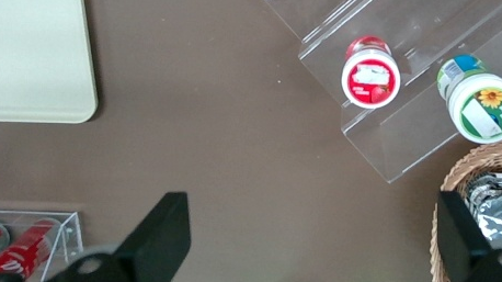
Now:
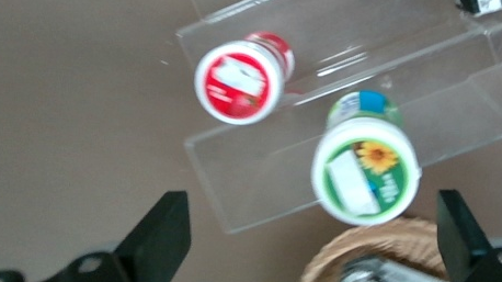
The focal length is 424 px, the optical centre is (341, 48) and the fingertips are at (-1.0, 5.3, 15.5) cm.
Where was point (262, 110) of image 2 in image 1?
[393, 92]
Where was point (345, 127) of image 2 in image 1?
[464, 86]
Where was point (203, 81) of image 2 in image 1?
[347, 86]
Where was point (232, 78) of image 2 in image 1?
[368, 77]
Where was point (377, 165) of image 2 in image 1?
[493, 102]
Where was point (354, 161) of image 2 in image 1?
[478, 104]
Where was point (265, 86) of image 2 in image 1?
[390, 75]
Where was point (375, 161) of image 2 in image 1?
[491, 100]
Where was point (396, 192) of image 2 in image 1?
out of view
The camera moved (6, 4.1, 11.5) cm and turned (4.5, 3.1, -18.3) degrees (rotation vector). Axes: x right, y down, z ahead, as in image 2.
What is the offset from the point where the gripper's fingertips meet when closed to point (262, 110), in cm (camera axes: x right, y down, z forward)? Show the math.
In image 1: (393, 92)
Lens distortion: small
Corrected for the turn = (393, 92) rotated by (-4.5, -3.1, 18.3) degrees = (349, 136)
Shift in x = 349 - 262 = 87 px
Pixels from centre = 349 - 341 = 8 px
Depth = (focal length * move right - pixels from centre * move ahead) / shift = (424 * 6 - 8 * 11.5) / 87 = (2544 - 92) / 87 = 2452 / 87 = 28.2 cm
Right of the camera = (x - centre x) * depth / focal length = (262 - 341) * 28.2 / 424 = -5.3 cm
Down from the camera = (y - centre y) * depth / focal length = (110 - 48) * 28.2 / 424 = 4.1 cm
From the fingertips = (right, down, depth) - fingertips = (-5.3, 4.1, 28.2) - (-1.0, 5.3, 15.5) = (-4.3, -1.2, 12.7) cm
Would closing now pinch that exact spot? no
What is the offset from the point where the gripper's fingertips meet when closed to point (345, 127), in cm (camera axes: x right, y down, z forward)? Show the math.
In image 1: (464, 86)
Lens distortion: small
Corrected for the turn = (464, 86) rotated by (-4.5, -3.1, 18.3) degrees = (418, 152)
Shift in x = 418 - 345 = 73 px
Pixels from centre = 418 - 341 = 77 px
Depth = (focal length * move right - pixels from centre * move ahead) / shift = (424 * 6 - 77 * 11.5) / 73 = (2544 - 885.5) / 73 = 1658.5 / 73 = 22.7 cm
Right of the camera = (x - centre x) * depth / focal length = (345 - 341) * 22.7 / 424 = 0.2 cm
Down from the camera = (y - centre y) * depth / focal length = (127 - 48) * 22.7 / 424 = 4.2 cm
From the fingertips = (right, down, depth) - fingertips = (0.2, 4.2, 22.7) - (-1.0, 5.3, 15.5) = (1.2, -1.1, 7.2) cm
Would closing now pinch that exact spot? no
